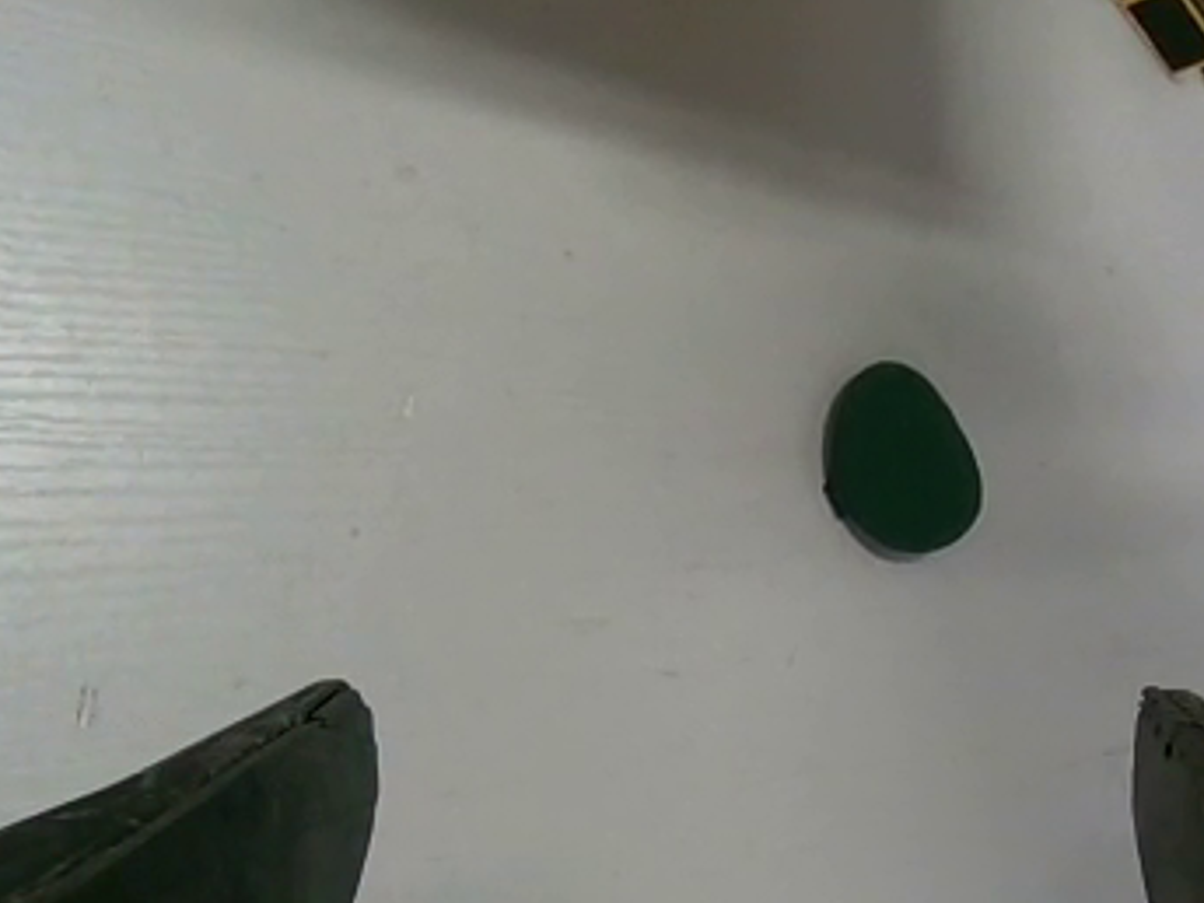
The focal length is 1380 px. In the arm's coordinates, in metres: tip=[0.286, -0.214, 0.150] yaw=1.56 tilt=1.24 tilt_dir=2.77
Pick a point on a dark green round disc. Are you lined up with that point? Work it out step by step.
Dark green round disc: pixel (904, 488)
Spot straight below the gripper: (221, 762)
Error right in the image ~ 0.171 m
Error up in the image ~ 0.079 m
Image right, in the arm's axes = (cos(yaw), sin(yaw)) = (cos(1.56), sin(1.56)) = (0.011, 1.000)
Image up, in the arm's axes = (-sin(yaw), cos(yaw)) = (-1.000, 0.011)
Move = error right * image right + error up * image up = 0.171 * (0.011, 1.000) + 0.079 * (-1.000, 0.011) = (-0.077, 0.172) m
New position = tip + move = (0.286, -0.214) + (-0.077, 0.172) = (0.209, -0.042) m
Distance to move = sqrt((-0.077)**2 + 0.172**2) = 0.188 m
Lined up (within 0.02 m)? 0.188 >= 0.02, so no
